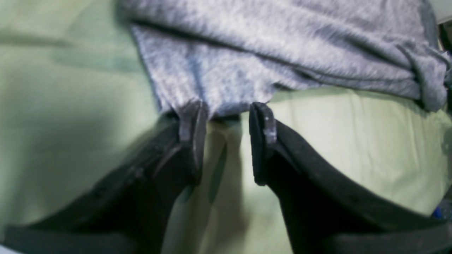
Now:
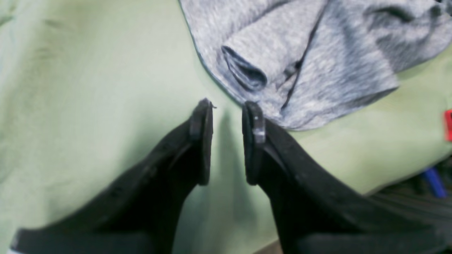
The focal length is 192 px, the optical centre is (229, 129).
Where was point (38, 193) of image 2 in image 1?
out of view
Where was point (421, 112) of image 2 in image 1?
hidden
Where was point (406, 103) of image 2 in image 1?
hidden
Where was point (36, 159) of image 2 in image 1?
out of view
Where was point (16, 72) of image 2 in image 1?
out of view
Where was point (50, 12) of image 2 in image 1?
out of view
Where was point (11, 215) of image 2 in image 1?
out of view
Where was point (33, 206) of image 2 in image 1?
out of view
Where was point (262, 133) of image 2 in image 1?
on the gripper
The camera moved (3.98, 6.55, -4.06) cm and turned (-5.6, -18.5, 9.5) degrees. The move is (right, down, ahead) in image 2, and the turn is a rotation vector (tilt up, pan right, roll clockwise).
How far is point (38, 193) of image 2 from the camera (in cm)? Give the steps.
In image 1: out of view, so can't triangulate
Depth by eye ≈ 13.5 cm
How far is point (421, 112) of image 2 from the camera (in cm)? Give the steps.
In image 1: hidden, so can't triangulate
Depth by eye ≈ 18.4 cm
